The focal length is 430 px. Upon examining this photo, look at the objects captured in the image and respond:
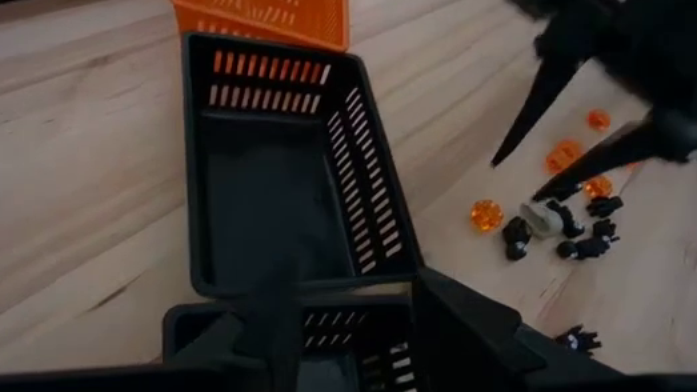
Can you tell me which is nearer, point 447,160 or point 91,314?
point 91,314

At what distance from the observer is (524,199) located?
35.7 cm

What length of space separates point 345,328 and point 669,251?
1.126ft

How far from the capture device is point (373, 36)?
0.397 m

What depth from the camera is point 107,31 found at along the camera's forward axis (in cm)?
29.1

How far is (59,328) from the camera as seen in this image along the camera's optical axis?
0.629 feet

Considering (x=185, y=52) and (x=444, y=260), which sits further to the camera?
(x=444, y=260)

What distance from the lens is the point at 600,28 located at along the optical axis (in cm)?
23.0

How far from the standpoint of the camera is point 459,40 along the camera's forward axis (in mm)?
444

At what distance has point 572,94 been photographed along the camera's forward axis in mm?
472

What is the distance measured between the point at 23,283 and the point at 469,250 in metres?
0.265

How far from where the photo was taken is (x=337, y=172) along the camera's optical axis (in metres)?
0.290

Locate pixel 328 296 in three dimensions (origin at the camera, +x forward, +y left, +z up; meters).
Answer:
(0.195, 0.009, -0.046)

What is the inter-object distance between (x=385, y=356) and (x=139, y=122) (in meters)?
0.201

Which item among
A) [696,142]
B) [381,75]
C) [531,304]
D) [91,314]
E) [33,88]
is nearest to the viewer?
[91,314]

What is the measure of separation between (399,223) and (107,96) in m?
0.195

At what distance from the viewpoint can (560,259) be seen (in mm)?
337

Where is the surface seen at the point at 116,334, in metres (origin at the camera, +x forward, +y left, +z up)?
(0.200, 0.111, -0.066)

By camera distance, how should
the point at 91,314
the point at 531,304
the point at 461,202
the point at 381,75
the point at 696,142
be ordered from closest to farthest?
the point at 91,314, the point at 696,142, the point at 531,304, the point at 461,202, the point at 381,75

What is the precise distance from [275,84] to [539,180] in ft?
0.784

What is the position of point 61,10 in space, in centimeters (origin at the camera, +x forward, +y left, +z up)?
(28.7, 19.2, 12.5)

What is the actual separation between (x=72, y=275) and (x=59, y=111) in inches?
4.09

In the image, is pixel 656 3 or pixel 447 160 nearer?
pixel 656 3
